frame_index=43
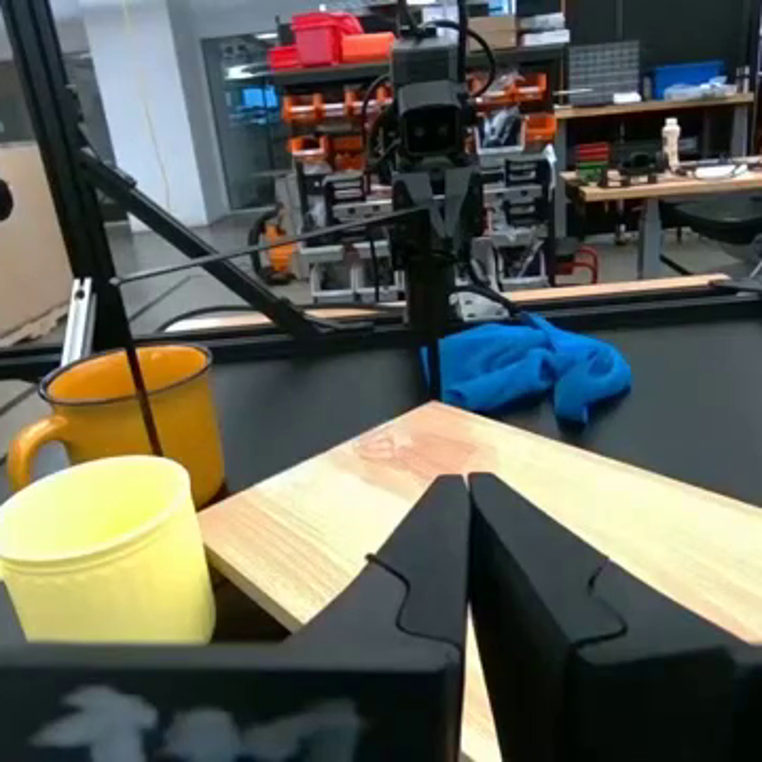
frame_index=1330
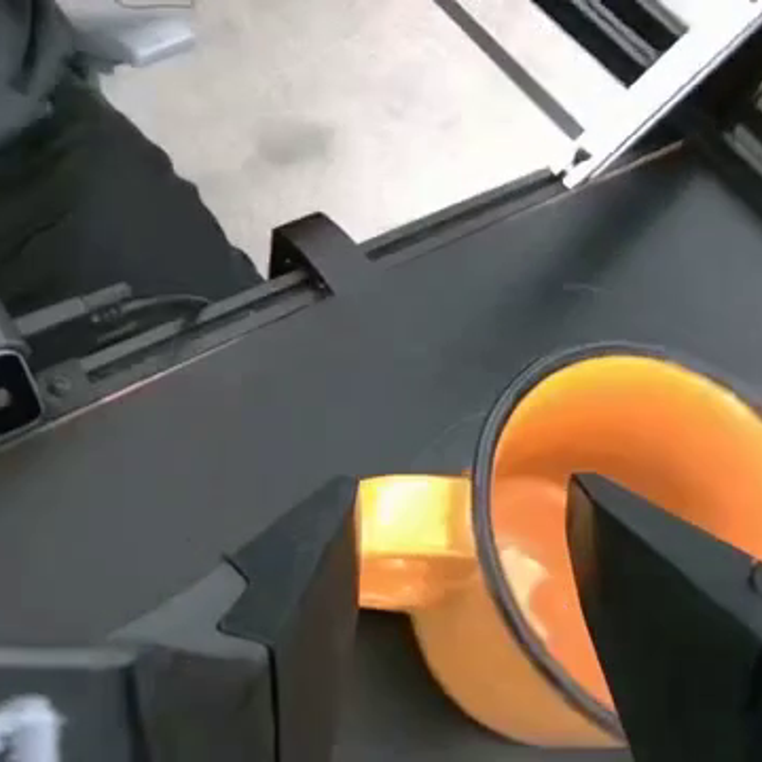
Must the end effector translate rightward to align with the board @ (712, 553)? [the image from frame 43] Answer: Yes.
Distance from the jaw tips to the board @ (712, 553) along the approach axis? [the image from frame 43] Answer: About 0.156 m.
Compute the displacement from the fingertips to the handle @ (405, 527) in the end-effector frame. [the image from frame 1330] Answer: Shift 0.009 m left, 0.039 m down and 0.052 m forward.
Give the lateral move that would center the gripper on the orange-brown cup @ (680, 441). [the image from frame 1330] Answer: 0.072 m right.
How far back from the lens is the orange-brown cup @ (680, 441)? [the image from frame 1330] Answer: I'd estimate 0.202 m.
